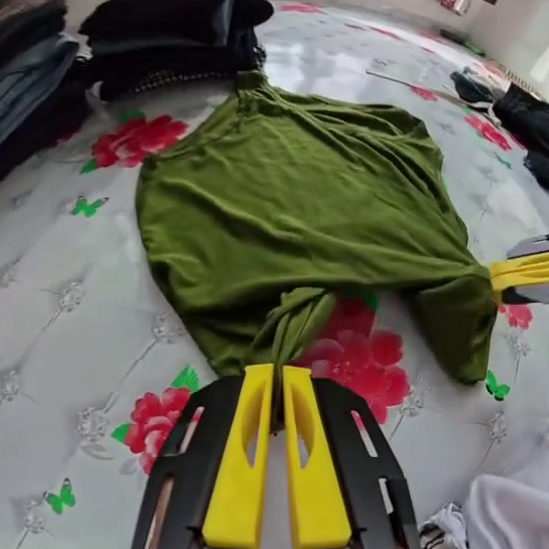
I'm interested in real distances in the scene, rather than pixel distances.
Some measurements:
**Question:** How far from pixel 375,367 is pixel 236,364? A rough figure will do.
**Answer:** 13 centimeters.

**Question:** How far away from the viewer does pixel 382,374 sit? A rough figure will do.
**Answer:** 25 centimeters.

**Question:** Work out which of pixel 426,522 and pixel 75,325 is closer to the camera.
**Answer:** Pixel 426,522.

